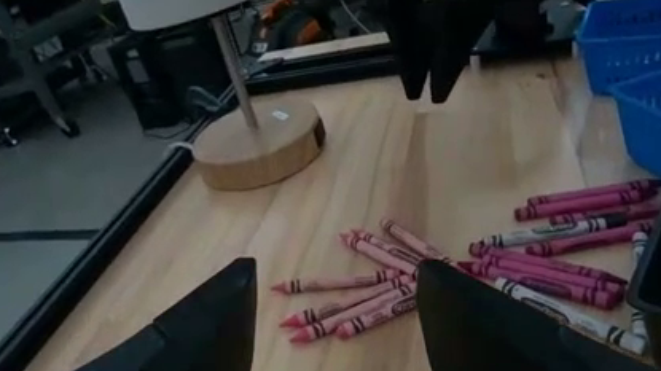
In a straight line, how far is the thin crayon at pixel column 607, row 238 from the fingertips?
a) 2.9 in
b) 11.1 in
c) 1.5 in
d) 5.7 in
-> b
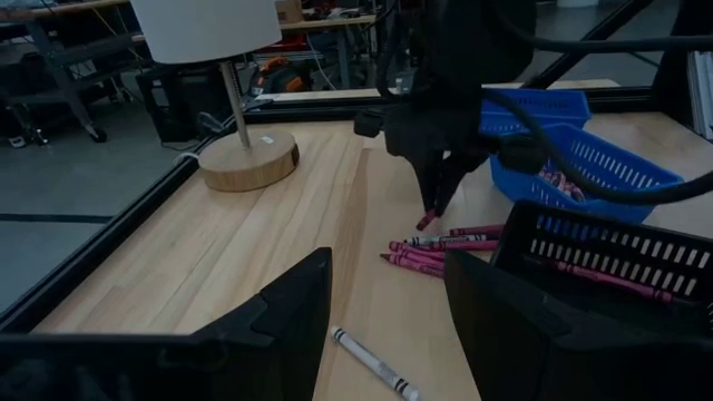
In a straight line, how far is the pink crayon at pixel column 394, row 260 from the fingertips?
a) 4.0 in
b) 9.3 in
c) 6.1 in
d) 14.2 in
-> b
